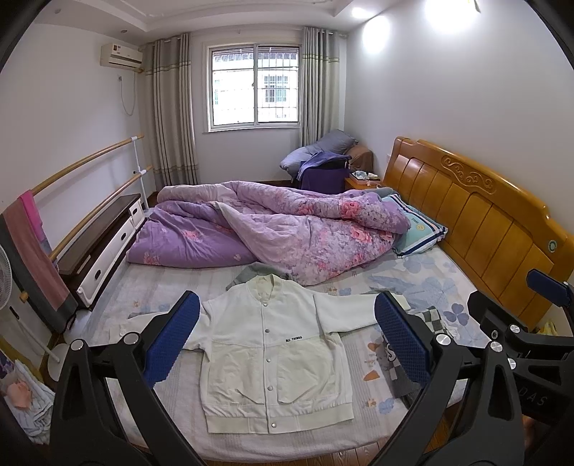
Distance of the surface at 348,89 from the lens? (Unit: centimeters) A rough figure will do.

Around 220 centimeters

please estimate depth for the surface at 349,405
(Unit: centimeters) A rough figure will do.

Around 39 centimeters

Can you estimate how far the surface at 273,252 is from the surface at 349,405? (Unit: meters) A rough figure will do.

Around 0.60 meters

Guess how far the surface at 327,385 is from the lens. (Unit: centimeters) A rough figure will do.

Around 45 centimeters

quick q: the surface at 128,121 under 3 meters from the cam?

Yep

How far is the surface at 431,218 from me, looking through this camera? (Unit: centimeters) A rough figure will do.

Around 100 centimeters

